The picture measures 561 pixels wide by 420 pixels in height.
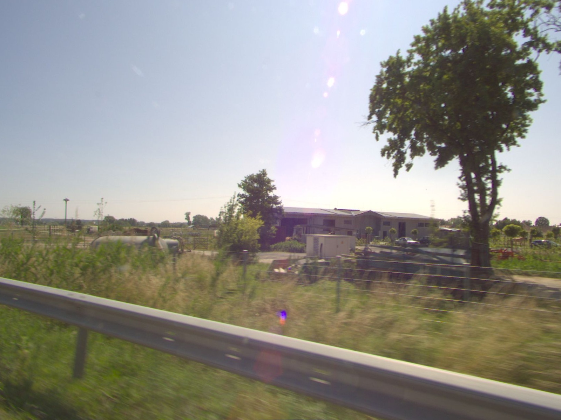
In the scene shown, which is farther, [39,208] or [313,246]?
[313,246]

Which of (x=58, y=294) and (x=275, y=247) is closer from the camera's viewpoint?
(x=58, y=294)

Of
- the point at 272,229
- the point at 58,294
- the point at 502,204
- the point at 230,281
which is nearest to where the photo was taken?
the point at 58,294

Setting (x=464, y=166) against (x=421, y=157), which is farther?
(x=421, y=157)

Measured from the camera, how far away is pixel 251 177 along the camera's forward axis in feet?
130

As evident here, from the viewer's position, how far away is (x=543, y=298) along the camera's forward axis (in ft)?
41.1

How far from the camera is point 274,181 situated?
130 feet

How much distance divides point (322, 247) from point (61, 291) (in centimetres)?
2149

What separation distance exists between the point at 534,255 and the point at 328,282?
930 inches

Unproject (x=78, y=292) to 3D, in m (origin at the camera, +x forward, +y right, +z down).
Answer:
(6.80, -3.89, 1.53)

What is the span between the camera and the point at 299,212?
224ft

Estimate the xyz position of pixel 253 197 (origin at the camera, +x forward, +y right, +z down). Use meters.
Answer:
(39.32, -2.97, -1.32)

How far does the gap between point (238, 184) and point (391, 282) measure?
29.8 m

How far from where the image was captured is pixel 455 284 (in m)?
11.7

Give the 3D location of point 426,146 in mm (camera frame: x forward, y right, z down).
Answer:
(26849, 11619, -4827)

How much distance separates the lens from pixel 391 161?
25.1m

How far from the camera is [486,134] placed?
1763cm

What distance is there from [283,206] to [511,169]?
24671 millimetres

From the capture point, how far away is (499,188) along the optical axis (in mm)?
19842

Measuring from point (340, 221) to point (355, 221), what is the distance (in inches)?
202

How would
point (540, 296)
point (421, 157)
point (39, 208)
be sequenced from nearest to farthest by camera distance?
point (540, 296) < point (39, 208) < point (421, 157)

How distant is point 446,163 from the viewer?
68.7 feet

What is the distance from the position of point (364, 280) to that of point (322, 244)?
1237 centimetres
